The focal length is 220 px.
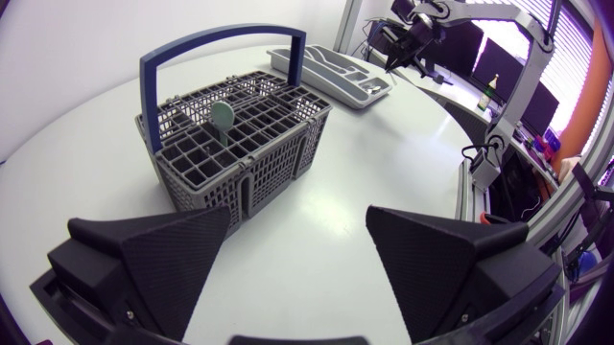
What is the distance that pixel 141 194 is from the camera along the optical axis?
260 millimetres

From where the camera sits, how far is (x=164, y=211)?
252mm

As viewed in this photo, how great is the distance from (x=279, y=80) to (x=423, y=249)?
12.17 inches

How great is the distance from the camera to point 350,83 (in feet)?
1.95

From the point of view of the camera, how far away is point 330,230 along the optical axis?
0.28 metres

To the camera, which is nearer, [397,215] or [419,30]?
[397,215]

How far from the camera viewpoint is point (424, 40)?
385mm

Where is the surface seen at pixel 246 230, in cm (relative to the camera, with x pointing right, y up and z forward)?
(-6.7, -9.5, 26.3)

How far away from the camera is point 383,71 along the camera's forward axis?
938 millimetres

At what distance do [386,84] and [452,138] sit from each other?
299mm

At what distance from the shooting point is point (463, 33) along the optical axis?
1036 mm

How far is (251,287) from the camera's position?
210 mm

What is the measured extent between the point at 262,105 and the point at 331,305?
0.839 ft

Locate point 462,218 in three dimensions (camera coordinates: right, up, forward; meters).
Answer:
(0.303, -0.116, 0.304)

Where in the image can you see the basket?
(241, 139)

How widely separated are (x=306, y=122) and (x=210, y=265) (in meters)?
0.20

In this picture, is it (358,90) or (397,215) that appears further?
(358,90)

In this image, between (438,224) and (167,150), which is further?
(167,150)
